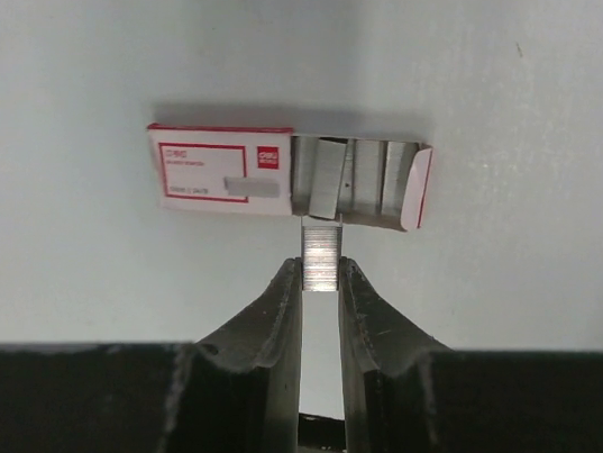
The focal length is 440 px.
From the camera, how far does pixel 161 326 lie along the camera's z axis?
25.2 cm

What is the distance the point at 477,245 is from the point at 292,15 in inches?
5.02

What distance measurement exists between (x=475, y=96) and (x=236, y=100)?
3.96 inches

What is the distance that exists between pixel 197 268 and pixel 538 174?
168 millimetres

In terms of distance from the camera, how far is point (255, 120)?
0.20 metres

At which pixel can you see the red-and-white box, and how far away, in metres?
(225, 172), 0.195 metres

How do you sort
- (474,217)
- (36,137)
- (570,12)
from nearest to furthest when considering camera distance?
(570,12)
(474,217)
(36,137)

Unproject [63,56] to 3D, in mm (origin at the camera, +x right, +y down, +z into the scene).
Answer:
(-108, -77, 202)

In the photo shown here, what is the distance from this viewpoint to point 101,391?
0.03 meters

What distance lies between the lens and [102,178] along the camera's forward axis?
222 mm

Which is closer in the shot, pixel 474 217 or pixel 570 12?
pixel 570 12

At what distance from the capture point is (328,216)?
0.20 metres

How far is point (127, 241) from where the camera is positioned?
0.23 meters

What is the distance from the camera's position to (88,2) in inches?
7.48

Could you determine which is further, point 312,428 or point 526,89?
point 312,428

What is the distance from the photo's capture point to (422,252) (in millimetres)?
203

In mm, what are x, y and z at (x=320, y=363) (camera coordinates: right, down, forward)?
(11, 75, 241)
